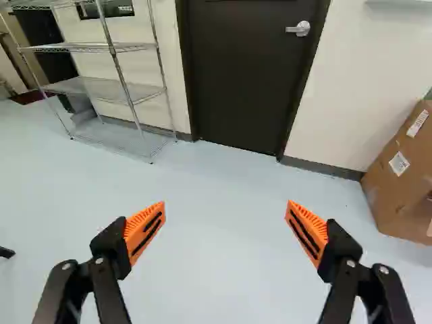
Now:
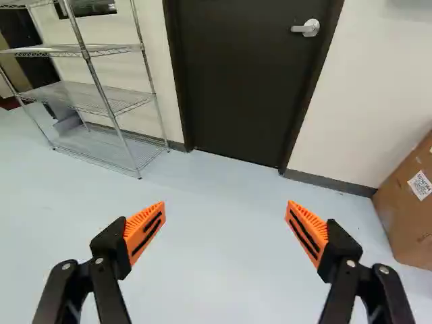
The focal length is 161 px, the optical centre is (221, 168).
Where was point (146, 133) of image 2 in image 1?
[155, 125]
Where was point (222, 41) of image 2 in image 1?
[226, 40]
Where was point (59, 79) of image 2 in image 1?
[77, 75]
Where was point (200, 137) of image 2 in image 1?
[205, 127]
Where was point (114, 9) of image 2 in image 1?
[130, 11]
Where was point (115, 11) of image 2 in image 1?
[132, 13]
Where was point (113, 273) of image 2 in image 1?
on the gripper
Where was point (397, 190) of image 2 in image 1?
[381, 170]
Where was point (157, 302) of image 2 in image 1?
[170, 259]
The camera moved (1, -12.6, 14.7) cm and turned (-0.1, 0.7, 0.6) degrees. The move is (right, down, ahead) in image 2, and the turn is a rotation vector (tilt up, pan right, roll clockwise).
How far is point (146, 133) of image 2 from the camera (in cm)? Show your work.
Match in image 1: (155, 125)
Lens distortion: small
Corrected for the turn = (155, 125) rotated by (0.1, -0.7, -0.6) degrees = (152, 125)
Shift in y = 125 − 133 = -8 px, too small to triangulate
Depth by eye ≈ 166.9 cm
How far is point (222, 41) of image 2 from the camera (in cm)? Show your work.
Match in image 1: (226, 40)
Lens distortion: small
Corrected for the turn = (226, 40) rotated by (0.1, -0.7, -0.6) degrees = (223, 40)
Shift in x = 223 − 222 = 1 px, too small to triangulate
Depth by eye ≈ 103.0 cm
